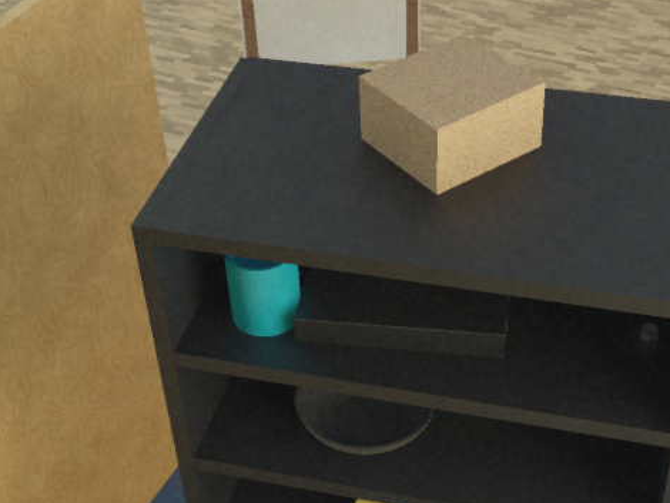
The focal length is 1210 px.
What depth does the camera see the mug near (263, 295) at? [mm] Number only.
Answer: 1094
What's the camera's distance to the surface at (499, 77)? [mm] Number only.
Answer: 1058
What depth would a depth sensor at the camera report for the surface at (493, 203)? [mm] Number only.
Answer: 1028
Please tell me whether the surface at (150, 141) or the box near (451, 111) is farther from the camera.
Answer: surface at (150, 141)
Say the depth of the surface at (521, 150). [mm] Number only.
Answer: 1076
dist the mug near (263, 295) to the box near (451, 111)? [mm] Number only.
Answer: 238
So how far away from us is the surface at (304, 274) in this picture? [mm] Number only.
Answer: 1193
